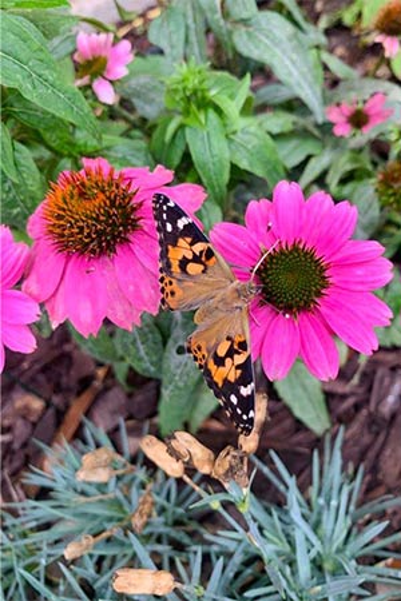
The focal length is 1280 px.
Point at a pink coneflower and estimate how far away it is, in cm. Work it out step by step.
Location: (306, 279)
Edges: (274, 188), (337, 371)
Span in pixels = √((337 - 274)² + (371 - 188)²) = 194 px
True span ≈ 4.7 cm
Depth = focal length × true span / span in pixels = 1280 × 4.7 / 194 = 31.0 cm
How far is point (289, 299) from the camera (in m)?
0.306
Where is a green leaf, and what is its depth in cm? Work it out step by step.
Location: (178, 377)
Edges: (170, 432), (182, 314)
Span in pixels = √((182 - 170)² + (432 - 314)²) = 119 px
True span ≈ 3.6 cm
Depth = focal length × true span / span in pixels = 1280 × 3.6 / 119 = 38.7 cm
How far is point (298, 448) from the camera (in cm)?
43.5
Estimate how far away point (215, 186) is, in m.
0.372
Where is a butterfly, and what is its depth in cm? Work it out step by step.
Location: (211, 306)
Edges: (161, 194), (251, 429)
Span in pixels = √((251 - 161)² + (429 - 194)²) = 252 px
True span ≈ 5.8 cm
Depth = focal length × true span / span in pixels = 1280 × 5.8 / 252 = 29.5 cm
